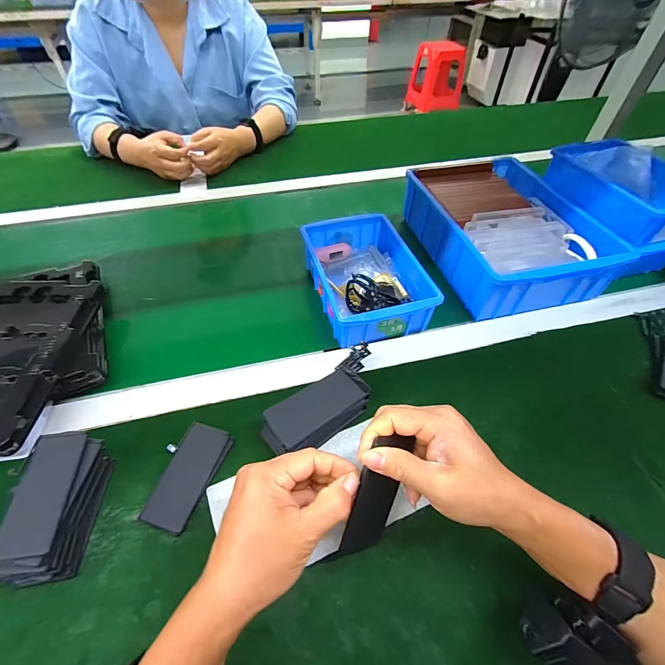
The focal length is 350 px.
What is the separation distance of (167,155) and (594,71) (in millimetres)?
1328

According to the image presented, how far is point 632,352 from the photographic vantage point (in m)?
0.45

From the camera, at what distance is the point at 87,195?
0.68 metres

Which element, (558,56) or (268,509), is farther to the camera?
(558,56)

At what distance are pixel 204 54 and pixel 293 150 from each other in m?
0.30

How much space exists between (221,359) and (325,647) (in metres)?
0.47

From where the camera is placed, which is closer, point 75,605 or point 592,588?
point 592,588

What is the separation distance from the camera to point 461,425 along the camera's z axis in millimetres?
236

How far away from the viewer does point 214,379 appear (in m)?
0.42

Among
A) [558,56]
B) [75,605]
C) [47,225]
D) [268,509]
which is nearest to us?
[268,509]

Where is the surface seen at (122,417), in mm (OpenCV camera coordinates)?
(-233, 94, 378)

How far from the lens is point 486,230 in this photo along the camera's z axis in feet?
1.58

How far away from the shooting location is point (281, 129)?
0.84 m

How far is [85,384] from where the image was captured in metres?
0.38

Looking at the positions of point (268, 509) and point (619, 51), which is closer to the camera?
point (268, 509)

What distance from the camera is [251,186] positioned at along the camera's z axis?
71.7 centimetres

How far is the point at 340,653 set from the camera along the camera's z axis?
0.25 meters

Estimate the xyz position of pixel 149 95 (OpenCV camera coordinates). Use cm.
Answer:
(-44.7, -57.4, 85.1)

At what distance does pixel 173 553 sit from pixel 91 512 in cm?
8.5

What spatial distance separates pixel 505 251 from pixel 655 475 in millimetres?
287

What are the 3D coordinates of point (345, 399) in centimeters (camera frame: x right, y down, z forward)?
(1.2, 6.8, 34.8)

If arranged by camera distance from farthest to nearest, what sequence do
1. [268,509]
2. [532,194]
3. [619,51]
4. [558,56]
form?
[558,56], [619,51], [532,194], [268,509]

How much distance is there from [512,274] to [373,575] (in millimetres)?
355
